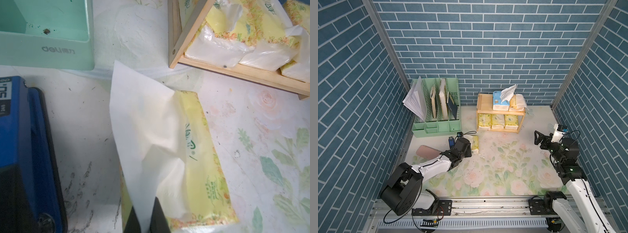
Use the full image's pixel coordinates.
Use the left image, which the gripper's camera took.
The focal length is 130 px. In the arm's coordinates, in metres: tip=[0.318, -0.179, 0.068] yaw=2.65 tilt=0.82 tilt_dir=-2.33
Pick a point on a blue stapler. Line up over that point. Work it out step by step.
Blue stapler: at (9, 131)
Where the gripper would land: (145, 198)
Error right in the image ≈ -0.100 m
Error up in the image ≈ 0.045 m
Image right, in the arm's axes = (cos(yaw), sin(yaw)) = (cos(2.65), sin(2.65)) = (-0.882, 0.472)
Image up, in the arm's axes = (-sin(yaw), cos(yaw)) = (-0.472, -0.882)
Move = error right × image right + error up × image up = -0.100 × (-0.882, 0.472) + 0.045 × (-0.472, -0.882) = (0.067, -0.087) m
Goal = tip + move = (0.318, -0.179) + (0.067, -0.087) = (0.385, -0.266) m
Distance to move = √(0.067² + (-0.087)²) = 0.110 m
Lined up before the move (within 0.02 m)? 0.110 ≥ 0.02, so no
